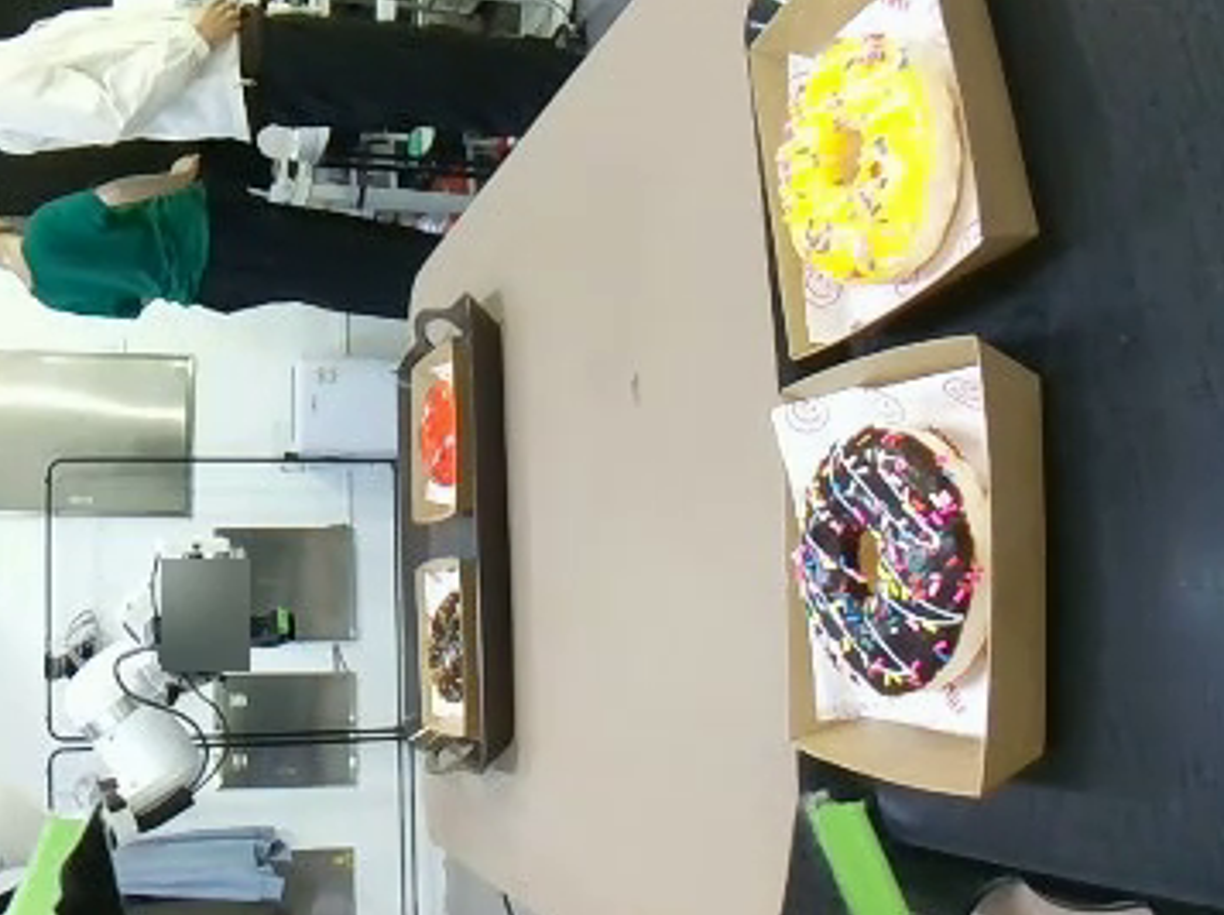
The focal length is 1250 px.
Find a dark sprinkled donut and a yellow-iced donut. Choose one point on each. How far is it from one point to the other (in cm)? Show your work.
Dark sprinkled donut: at (889, 615), depth ≈ 40.3 cm
Yellow-iced donut: at (869, 152), depth ≈ 41.1 cm
Offset across the image ≈ 16.2 cm
Depth offset = 41.1 − 40.3 = 0.8 cm
Straight-line distance = √(offset across the image² + depth offset²) = √(16.2² + 0.8²) = 16.2 cm
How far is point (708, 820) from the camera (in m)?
0.615
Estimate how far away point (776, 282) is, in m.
0.497
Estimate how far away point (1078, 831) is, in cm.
34.7
